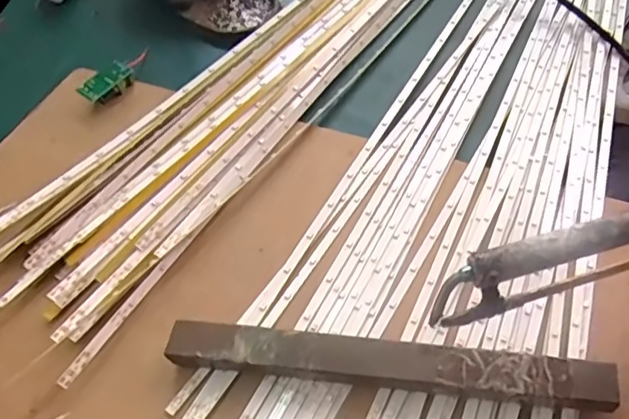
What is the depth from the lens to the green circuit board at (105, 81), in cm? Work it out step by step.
Opposite edges: (82, 97), (132, 69)
Actual size across the line of sight ~ 4.2 cm
Size in the image = sqrt((132 - 82)**2 + (97 - 69)**2) = 57 px
Focal length ~ 560 px
Depth = focal length * actual size / size in the image = 560 * 4.2 / 57 = 41.3 cm
